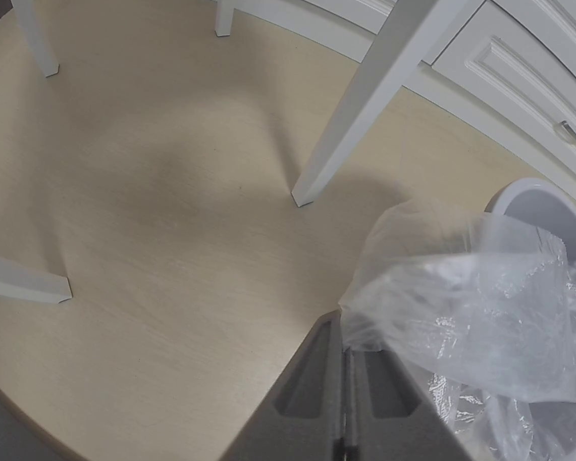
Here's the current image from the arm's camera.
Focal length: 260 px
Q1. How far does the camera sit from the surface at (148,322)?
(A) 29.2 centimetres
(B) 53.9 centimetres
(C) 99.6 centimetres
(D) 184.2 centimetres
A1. (A)

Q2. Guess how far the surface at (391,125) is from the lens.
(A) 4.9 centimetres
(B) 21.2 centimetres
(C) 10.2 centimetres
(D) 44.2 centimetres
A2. (D)

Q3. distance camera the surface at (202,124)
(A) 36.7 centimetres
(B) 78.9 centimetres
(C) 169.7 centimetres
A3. (A)

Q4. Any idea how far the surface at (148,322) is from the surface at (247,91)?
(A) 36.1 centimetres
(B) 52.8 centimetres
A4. (A)

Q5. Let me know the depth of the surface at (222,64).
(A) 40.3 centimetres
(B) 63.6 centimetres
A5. (A)

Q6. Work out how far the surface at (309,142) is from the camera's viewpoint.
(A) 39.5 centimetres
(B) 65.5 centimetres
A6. (A)

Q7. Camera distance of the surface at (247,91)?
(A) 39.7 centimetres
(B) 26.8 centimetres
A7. (A)

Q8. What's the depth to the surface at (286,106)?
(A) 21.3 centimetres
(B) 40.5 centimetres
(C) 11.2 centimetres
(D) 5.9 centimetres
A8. (B)

